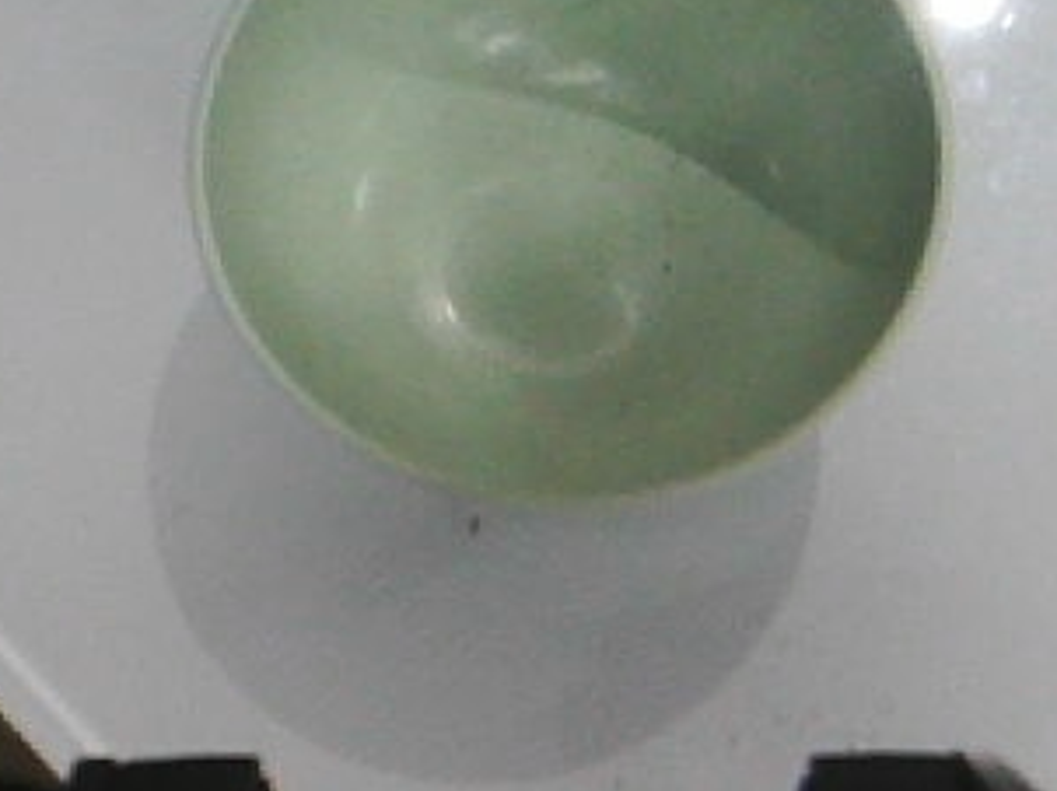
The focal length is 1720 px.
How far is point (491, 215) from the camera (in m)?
0.365
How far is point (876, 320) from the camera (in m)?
0.300
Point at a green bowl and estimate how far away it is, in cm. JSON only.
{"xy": [572, 145], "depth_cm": 36.7}
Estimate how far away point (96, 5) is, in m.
0.383
